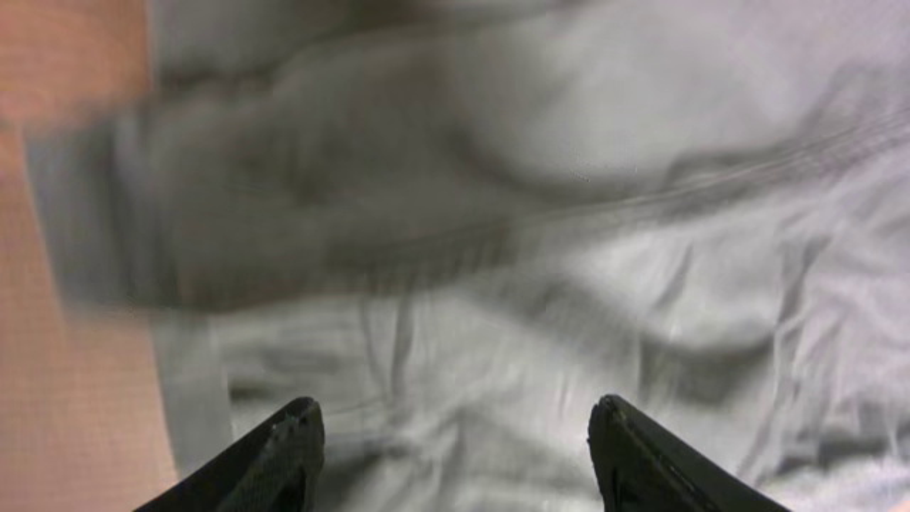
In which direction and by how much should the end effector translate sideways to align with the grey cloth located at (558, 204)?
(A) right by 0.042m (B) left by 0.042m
(A) right by 0.042m
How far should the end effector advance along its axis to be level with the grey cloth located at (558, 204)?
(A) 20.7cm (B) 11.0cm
(B) 11.0cm
